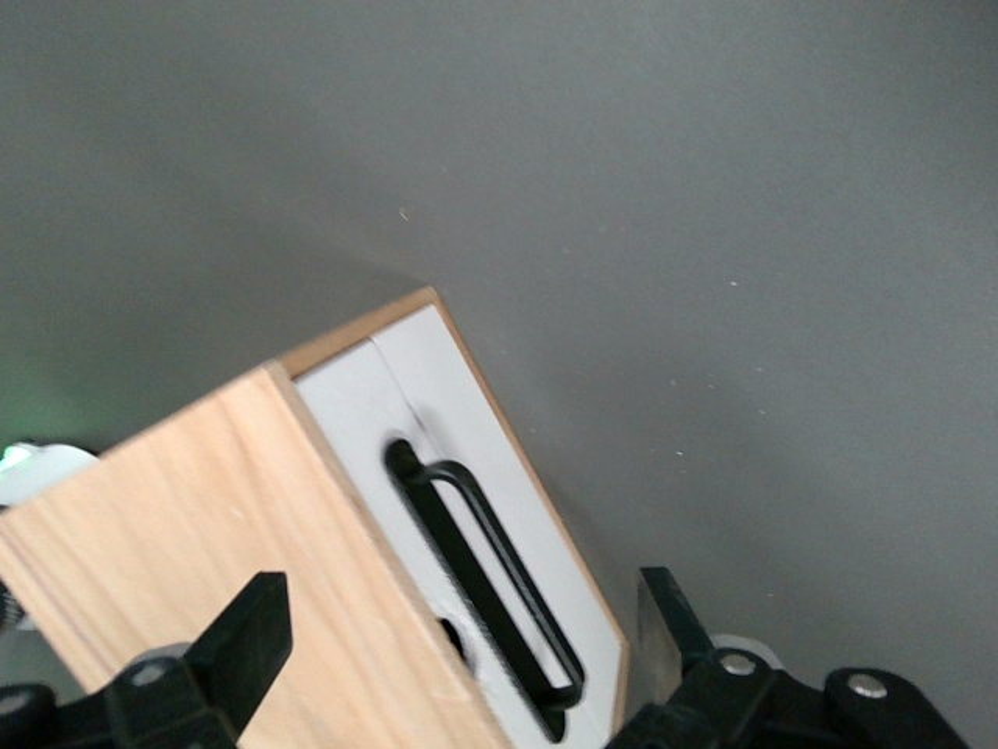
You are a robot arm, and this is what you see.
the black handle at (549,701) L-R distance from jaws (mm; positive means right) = +36
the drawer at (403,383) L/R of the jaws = left
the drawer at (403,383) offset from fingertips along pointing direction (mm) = 205
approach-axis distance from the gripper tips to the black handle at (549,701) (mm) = 170
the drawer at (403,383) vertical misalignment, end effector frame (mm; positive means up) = +43
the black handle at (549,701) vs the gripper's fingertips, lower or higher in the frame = lower
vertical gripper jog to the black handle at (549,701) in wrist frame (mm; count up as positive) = -138
